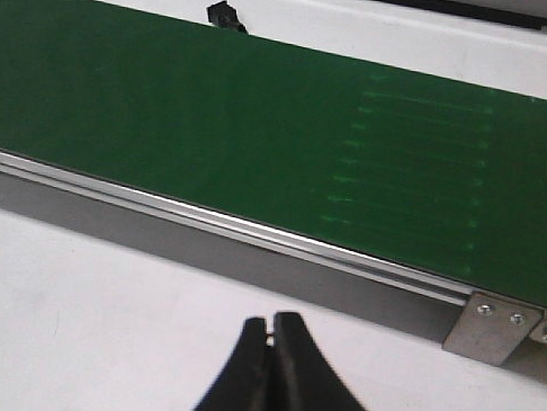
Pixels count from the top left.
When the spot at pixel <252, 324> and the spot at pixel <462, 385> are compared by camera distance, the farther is the spot at pixel <462, 385>.
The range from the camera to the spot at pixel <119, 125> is 0.33 metres.
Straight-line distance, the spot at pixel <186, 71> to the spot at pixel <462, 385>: 0.25 metres.
